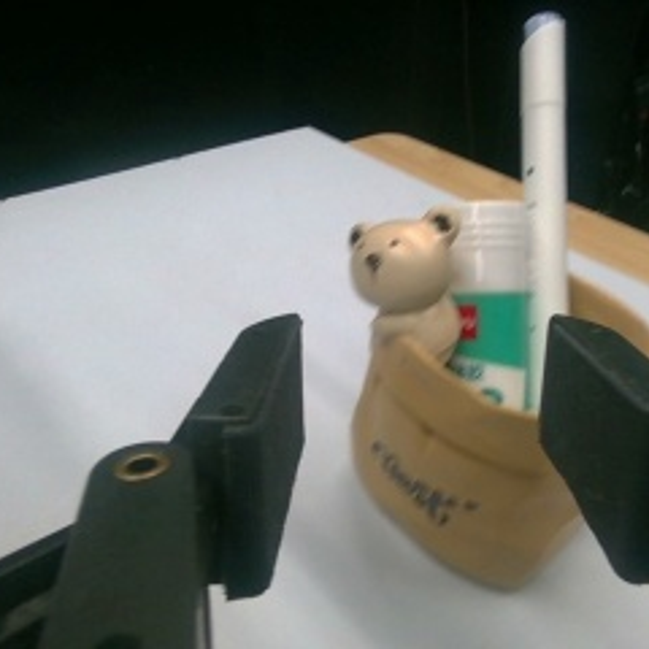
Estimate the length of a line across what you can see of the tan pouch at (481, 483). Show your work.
Actual span ≈ 7.3 cm
Edges: (357, 408), (567, 536)
Span in pixels = √((567 − 357)² + (536 − 408)²) = 246 px
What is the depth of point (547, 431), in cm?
9.6
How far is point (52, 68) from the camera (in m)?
0.925
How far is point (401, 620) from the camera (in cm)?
17.4
